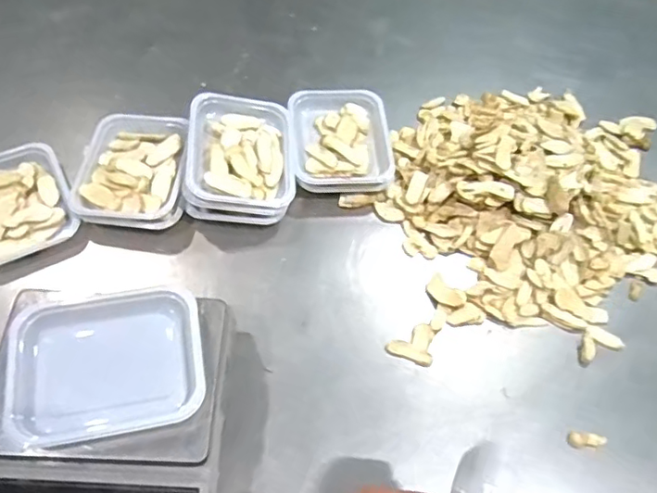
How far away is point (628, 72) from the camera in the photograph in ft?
2.738

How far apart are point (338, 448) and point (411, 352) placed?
0.393ft

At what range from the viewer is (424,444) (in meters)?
0.549

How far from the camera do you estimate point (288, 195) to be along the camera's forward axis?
64.0 cm

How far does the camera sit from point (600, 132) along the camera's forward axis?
0.748 m

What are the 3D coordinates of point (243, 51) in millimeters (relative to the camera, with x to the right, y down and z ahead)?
(-119, -273, 804)

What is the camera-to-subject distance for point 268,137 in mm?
668

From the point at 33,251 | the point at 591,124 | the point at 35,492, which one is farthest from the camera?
the point at 591,124

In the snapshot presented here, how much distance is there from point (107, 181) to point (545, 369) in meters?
0.513

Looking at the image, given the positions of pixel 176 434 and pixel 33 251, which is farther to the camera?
pixel 33 251

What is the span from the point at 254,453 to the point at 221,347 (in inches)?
4.39

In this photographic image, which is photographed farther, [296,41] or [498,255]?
[296,41]

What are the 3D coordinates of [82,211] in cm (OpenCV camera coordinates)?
(-26.5, -3.7, 61.8)

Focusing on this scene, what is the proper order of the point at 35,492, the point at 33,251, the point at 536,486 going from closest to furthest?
the point at 35,492 → the point at 536,486 → the point at 33,251

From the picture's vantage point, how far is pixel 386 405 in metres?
0.566

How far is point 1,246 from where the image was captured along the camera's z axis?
0.611 metres

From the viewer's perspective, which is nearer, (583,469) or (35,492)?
(35,492)

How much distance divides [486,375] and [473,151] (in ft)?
0.843

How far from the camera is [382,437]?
0.552 metres

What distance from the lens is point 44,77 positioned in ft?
2.421

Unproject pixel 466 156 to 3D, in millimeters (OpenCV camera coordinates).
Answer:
(161, -105, 672)

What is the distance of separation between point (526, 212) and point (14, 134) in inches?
24.20

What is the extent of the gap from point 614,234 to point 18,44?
77.9 cm
